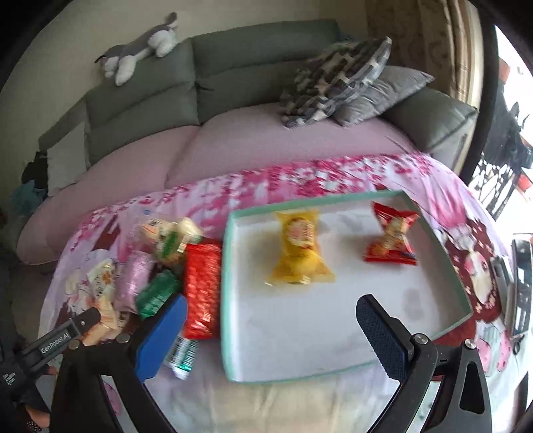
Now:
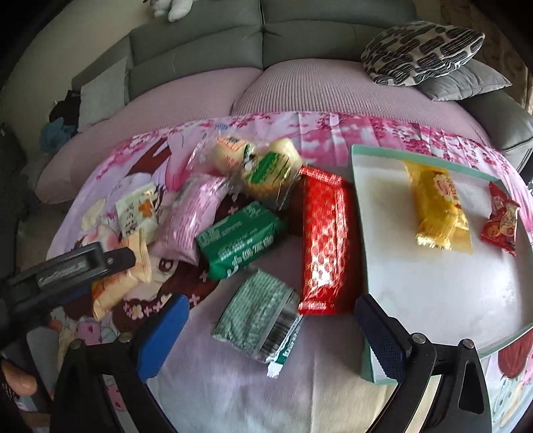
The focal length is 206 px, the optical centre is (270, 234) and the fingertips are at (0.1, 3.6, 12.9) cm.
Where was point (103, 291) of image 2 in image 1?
[87, 336]
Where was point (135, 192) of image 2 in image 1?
[99, 265]
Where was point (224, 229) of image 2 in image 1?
[148, 290]
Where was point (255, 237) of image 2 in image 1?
[162, 294]
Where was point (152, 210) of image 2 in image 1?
[111, 278]
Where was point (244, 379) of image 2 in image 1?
[170, 383]
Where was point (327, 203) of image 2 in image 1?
[201, 267]
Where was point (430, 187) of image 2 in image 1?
[285, 234]
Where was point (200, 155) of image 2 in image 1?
[135, 236]
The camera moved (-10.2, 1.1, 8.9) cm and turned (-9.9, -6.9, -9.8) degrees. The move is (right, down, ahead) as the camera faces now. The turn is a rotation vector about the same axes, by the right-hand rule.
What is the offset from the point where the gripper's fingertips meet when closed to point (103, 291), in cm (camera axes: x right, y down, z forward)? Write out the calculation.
Same point in image 1: (87, 336)
Lens distortion: too large to triangulate
Estimated depth ≈ 15.0 cm
Right of the camera ≈ -16.8 cm
Down from the camera ≈ 5.7 cm
From the fingertips = (right, down, depth) - fingertips = (-16.8, 5.7, 15.0) - (0.1, 3.6, 12.9) = (-16.9, 2.1, 2.1) cm
Between the fingers? no
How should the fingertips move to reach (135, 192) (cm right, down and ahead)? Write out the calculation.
Same point in image 1: (99, 265)
Lens distortion: too large to triangulate
Estimated depth ≈ 22.7 cm
Right of the camera ≈ -18.0 cm
Down from the camera ≈ -5.7 cm
From the fingertips = (right, down, depth) - fingertips = (-18.0, -5.7, 22.7) - (0.1, 3.6, 12.9) = (-18.1, -9.3, 9.8) cm
Between the fingers? no
